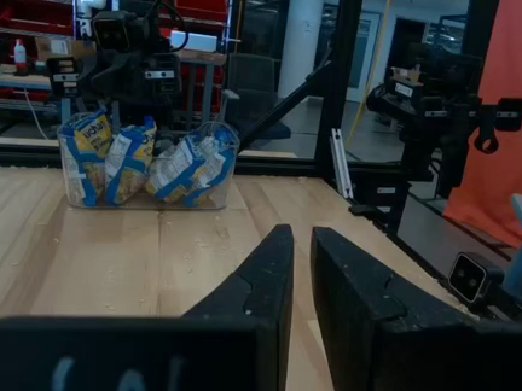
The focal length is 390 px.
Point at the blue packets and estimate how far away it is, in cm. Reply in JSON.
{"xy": [128, 164], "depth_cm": 54.2}
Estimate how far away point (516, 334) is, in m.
0.04
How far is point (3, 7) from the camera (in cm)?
354.9
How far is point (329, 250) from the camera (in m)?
0.09
